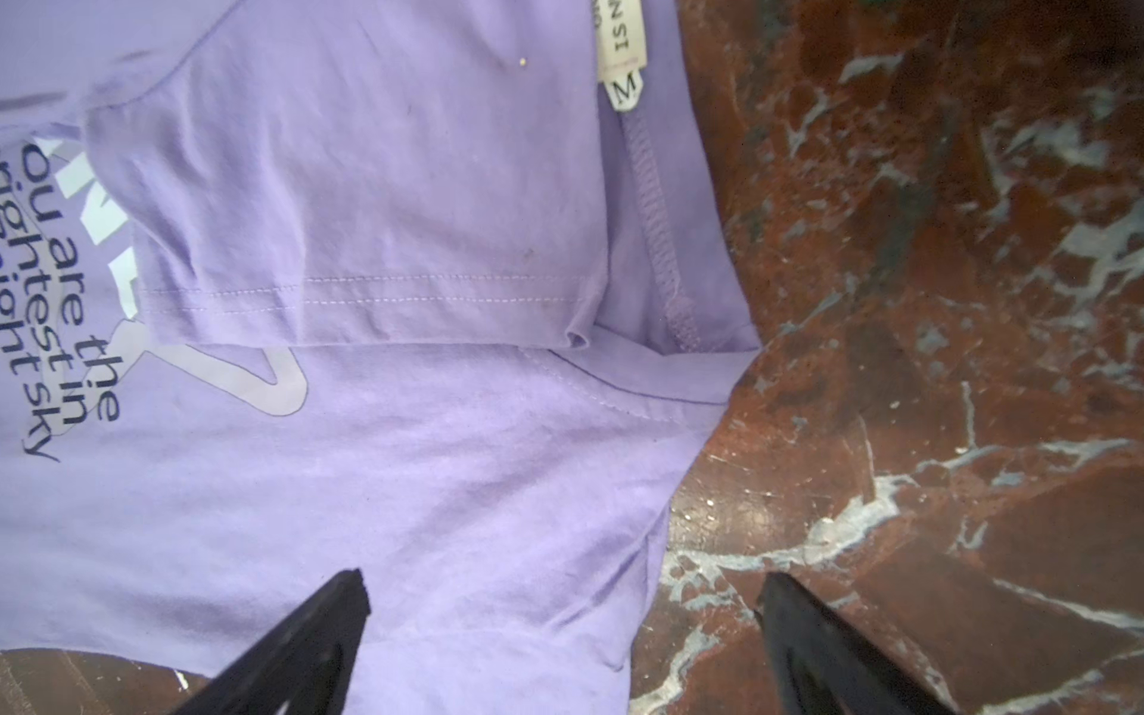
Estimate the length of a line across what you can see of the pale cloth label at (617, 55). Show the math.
True span ≈ 1.4 cm
Edges: (597, 57), (647, 53)
Apparent span = √((647 − 597)² + (57 − 53)²) = 50 px
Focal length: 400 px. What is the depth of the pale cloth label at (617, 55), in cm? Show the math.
Distance = focal length × true span ÷ apparent span = 400 × 1.4 ÷ 50 = 11.2 cm
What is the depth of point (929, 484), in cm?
12.7
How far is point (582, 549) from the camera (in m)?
0.149
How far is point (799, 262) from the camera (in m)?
0.121
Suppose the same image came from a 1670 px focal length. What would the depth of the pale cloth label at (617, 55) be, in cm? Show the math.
Distance = focal length × true span ÷ apparent span = 1670 × 1.4 ÷ 50 = 46.8 cm
